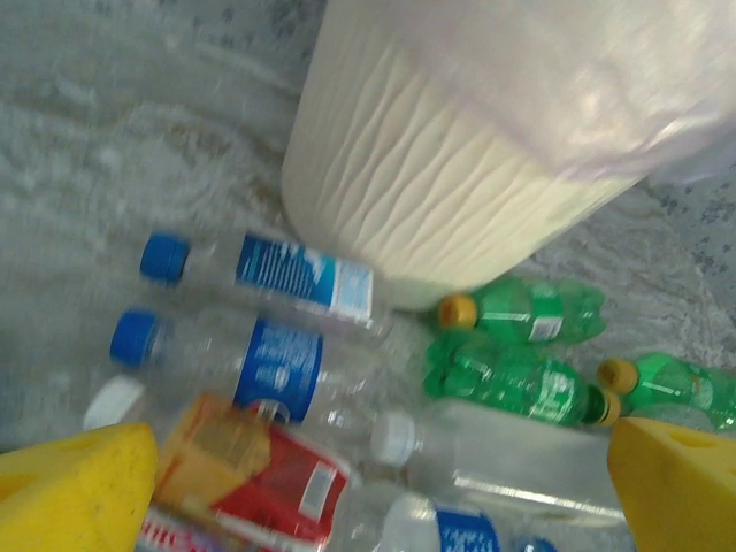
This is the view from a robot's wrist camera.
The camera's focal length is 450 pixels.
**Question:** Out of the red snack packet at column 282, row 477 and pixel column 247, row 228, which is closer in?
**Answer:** The red snack packet at column 282, row 477.

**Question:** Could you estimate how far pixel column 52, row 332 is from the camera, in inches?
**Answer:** 10.2in.

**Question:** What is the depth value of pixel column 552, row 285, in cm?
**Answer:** 38.0cm.

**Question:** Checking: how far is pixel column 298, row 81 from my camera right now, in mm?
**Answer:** 475mm.

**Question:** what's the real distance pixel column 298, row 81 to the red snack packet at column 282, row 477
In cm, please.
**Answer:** 40.0cm.

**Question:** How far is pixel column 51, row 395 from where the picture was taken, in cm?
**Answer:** 24.4cm.

